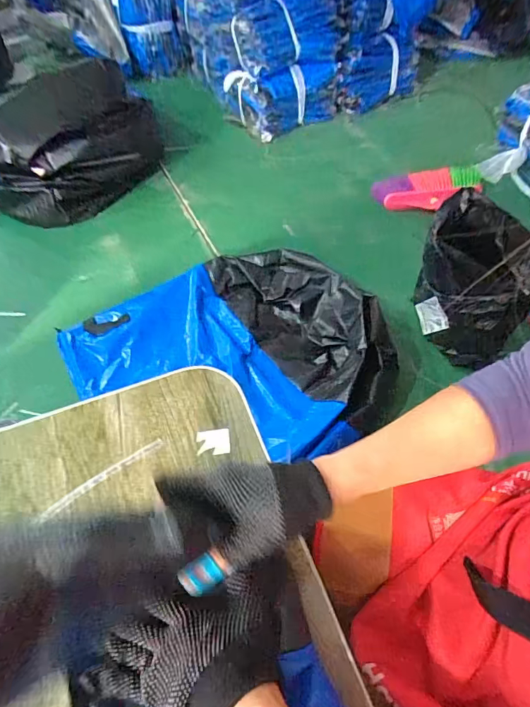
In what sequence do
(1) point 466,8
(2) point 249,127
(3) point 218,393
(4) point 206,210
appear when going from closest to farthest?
(3) point 218,393 → (4) point 206,210 → (2) point 249,127 → (1) point 466,8

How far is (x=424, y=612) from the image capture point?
36.8 cm

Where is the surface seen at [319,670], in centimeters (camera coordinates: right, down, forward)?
(4.1, 24.6, 28.3)

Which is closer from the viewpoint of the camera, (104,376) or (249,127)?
(104,376)

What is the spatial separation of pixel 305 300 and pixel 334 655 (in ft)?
2.986

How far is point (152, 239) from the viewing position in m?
1.496

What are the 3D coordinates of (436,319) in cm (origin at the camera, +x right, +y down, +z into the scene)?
(39.8, -5.2, 102.0)

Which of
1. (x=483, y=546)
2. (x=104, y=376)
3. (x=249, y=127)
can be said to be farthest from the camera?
(x=249, y=127)

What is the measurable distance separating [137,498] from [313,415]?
1.813ft

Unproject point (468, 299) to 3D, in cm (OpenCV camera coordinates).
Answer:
(42.3, -8.6, 91.6)

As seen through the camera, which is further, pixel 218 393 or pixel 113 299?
pixel 113 299

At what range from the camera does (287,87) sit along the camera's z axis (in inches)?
70.21

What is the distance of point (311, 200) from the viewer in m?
1.559

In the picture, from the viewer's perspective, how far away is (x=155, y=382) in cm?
50.9

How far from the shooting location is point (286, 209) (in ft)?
5.058

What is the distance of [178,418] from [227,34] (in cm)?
173.2

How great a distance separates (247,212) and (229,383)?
1.185 meters

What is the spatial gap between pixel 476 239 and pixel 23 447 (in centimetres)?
86.1

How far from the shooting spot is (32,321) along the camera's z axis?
4.271ft

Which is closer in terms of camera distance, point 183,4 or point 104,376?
point 104,376

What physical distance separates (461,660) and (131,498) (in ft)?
1.147

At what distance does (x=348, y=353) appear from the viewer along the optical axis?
102.0 cm

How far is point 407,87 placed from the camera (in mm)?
2085
